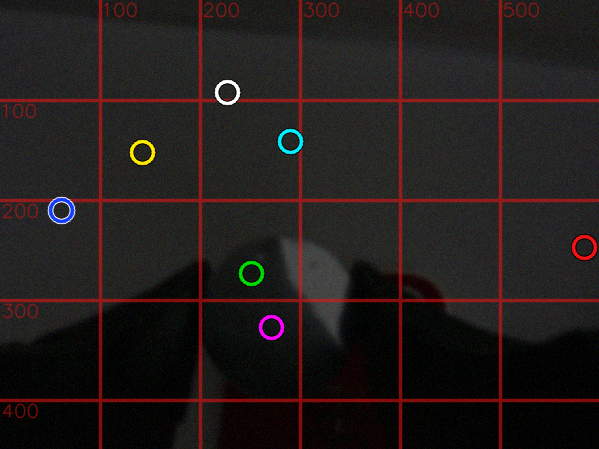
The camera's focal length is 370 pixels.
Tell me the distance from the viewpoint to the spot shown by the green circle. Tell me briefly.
That's 13.2 centimeters.
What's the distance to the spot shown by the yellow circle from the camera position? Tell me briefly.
It's 33.7 centimeters away.
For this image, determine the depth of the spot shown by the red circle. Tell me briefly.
Estimated at 33.2 centimeters.
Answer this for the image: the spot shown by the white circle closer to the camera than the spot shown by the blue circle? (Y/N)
N
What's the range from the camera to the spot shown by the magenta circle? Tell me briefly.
It's roughly 12.7 centimeters from the lens.
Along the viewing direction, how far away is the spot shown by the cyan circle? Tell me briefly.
Approximately 34.9 centimeters.
